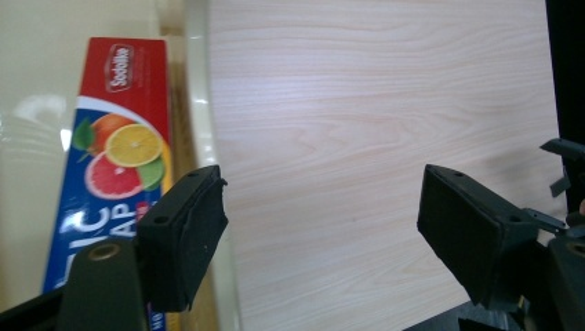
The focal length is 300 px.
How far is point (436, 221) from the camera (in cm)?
9.2
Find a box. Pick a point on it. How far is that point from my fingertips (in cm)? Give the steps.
Where the fingertips would meet: at (318, 185), depth ≈ 11.4 cm
Box: at (119, 168), depth ≈ 15.8 cm
Forward = object depth − fingertip depth = 15.8 − 11.4 = 4.4 cm
Right of the fingertips ≈ -10.2 cm
Down from the fingertips ≈ -0.6 cm
Straight-line distance = √(forward² + right² + down²) = √(4.4² + (-10.2)² + (-0.6)²) = 11.1 cm
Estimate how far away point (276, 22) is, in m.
0.310
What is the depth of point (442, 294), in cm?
39.4
